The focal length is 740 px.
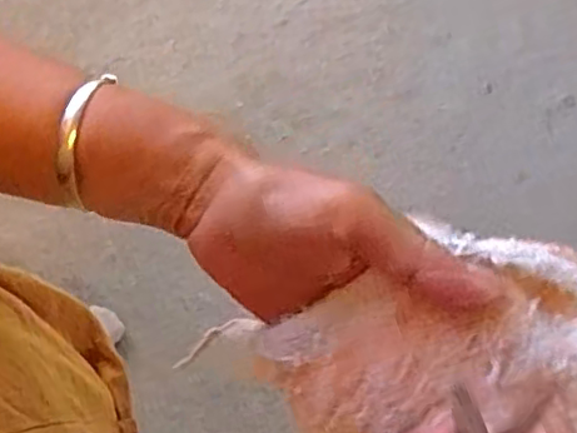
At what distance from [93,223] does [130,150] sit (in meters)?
1.019

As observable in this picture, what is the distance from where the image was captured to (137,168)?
293 mm

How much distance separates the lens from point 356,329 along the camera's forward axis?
281 millimetres

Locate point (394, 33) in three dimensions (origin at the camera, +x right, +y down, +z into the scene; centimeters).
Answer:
(18.4, -33.6, 140.5)

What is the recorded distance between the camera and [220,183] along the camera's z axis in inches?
11.17

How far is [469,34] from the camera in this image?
1413 mm

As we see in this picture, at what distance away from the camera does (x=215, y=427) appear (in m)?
1.179

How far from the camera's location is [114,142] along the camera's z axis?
29.2 centimetres

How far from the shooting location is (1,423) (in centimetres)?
28.9

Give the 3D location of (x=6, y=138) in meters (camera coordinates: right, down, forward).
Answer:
(-0.124, -0.034, 0.307)

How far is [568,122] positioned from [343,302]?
49.82 inches

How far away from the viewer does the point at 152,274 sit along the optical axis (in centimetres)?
123.8

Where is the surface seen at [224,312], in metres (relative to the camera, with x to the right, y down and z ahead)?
(-0.113, 0.161, 1.230)

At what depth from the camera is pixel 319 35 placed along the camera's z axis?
4.524ft
